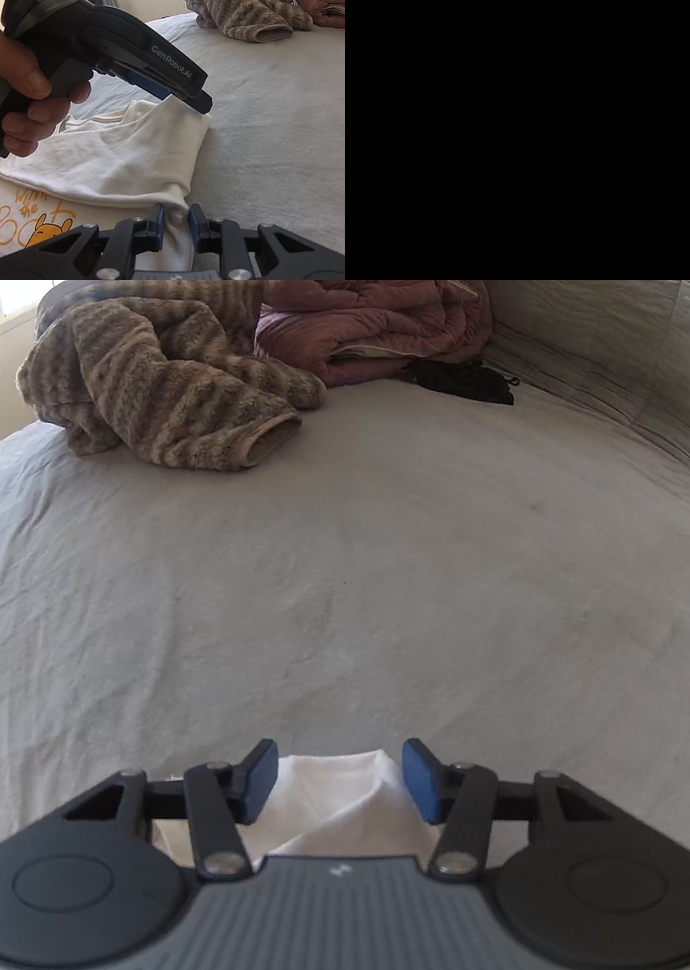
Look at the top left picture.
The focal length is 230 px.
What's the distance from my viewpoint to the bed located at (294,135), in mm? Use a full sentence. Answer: The bed located at (294,135) is at a depth of 199 millimetres.
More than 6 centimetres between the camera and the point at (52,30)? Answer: yes
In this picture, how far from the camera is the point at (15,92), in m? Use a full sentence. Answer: From the viewpoint of this photo, the point at (15,92) is 0.115 metres away.
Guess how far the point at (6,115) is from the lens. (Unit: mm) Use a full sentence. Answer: Looking through the camera, the point at (6,115) is about 113 millimetres away.
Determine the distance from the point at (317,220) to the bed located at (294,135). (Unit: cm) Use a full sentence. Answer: Going straight from the point at (317,220) to the bed located at (294,135) covers 9.6 centimetres.
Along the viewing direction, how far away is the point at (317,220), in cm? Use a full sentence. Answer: The distance from the camera to the point at (317,220) is 12.6 centimetres.
